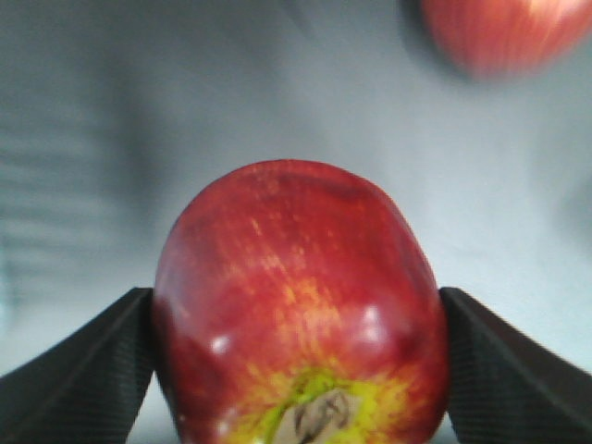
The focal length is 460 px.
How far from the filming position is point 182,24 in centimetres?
26.3

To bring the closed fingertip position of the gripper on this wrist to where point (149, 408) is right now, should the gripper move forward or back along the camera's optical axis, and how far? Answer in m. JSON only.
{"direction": "forward", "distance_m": 0.095}

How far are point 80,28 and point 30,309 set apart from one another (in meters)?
0.171

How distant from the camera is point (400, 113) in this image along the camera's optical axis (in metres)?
0.251

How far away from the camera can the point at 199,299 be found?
94mm

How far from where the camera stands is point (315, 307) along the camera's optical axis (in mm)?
88

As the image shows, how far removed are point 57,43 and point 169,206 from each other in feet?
0.384

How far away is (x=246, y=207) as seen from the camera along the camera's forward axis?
102 mm

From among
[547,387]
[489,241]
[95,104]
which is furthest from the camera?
[95,104]

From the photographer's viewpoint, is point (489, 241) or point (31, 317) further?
point (31, 317)

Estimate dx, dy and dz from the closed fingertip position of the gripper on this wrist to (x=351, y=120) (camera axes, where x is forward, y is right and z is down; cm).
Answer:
(13.4, 3.1, -7.8)

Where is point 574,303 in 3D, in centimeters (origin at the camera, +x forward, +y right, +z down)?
(24.4, 14.7, 5.1)

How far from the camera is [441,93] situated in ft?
0.813

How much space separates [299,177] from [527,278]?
0.619 feet

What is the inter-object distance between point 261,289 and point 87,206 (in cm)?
22.0

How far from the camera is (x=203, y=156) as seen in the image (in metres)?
0.266

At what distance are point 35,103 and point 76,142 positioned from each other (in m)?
0.035

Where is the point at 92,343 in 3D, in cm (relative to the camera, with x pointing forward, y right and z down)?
(8.9, -3.9, 2.6)

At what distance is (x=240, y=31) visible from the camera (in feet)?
0.851

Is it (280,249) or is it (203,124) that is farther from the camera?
(203,124)

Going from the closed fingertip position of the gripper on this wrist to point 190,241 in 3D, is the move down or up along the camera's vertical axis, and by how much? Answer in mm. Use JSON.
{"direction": "up", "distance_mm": 22}

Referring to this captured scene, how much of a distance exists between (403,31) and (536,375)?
0.691 ft

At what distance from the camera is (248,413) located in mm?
89

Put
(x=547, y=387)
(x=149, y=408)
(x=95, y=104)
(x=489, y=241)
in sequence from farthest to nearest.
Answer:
(x=95, y=104) > (x=489, y=241) > (x=149, y=408) > (x=547, y=387)

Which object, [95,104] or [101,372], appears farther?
[95,104]

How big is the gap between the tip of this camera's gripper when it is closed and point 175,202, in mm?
168

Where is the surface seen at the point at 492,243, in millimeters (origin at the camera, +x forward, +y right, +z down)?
(248, 106, 19)
